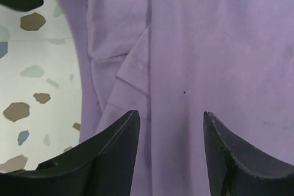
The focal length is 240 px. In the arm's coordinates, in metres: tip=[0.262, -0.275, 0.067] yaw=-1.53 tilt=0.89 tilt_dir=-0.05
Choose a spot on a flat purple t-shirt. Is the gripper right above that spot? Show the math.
Flat purple t-shirt: at (261, 50)
Going straight down, the gripper lands at: (167, 111)
Gap right in the image ≈ 0.074 m
Gap up in the image ≈ 0.048 m
Image right, in the arm's axes = (cos(yaw), sin(yaw)) = (cos(-1.53), sin(-1.53)) = (0.041, -0.999)
Image up, in the arm's axes = (-sin(yaw), cos(yaw)) = (0.999, 0.041)
Move = gap right * image right + gap up * image up = 0.074 * (0.041, -0.999) + 0.048 * (0.999, 0.041) = (0.051, -0.072) m
New position = tip + move = (0.262, -0.275) + (0.051, -0.072) = (0.313, -0.347) m
Distance to move = sqrt(0.051^2 + (-0.072)^2) = 0.088 m
Lined up (within 0.02 m)? 0.088 >= 0.02, so no
